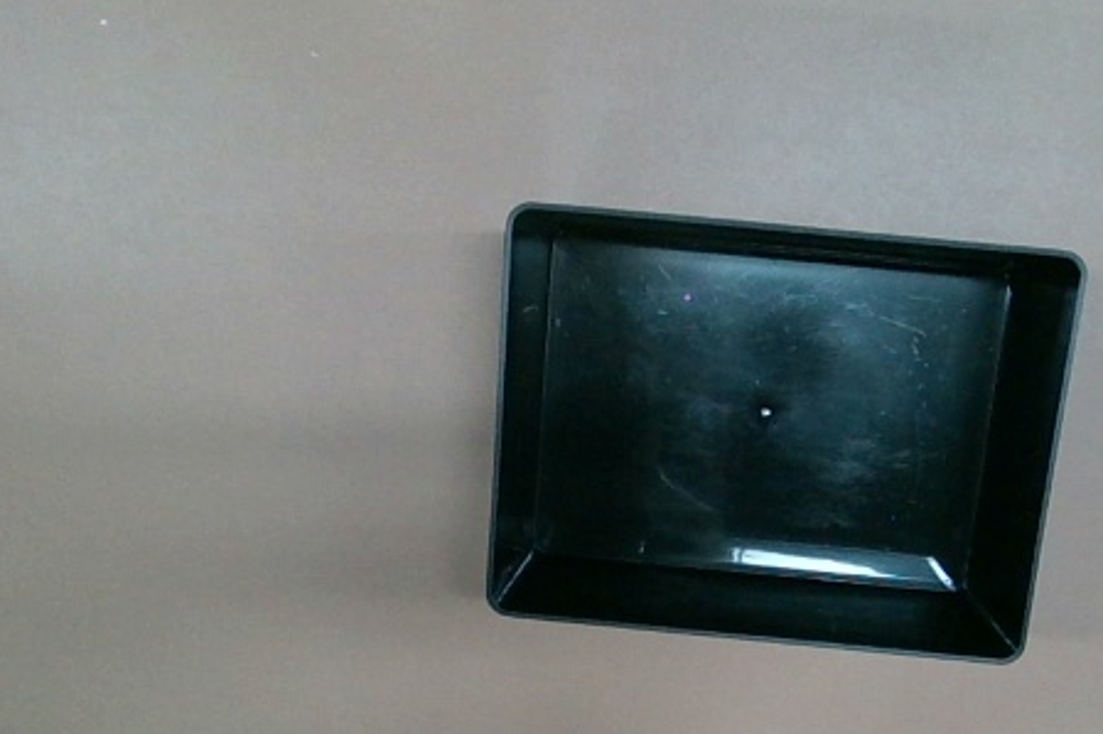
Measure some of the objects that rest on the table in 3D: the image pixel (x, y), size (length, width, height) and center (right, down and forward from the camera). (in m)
1. black plastic tray: [848, 440]; [0.336, 0.248, 0.078]; [0.137, 0.037, 0.590] m

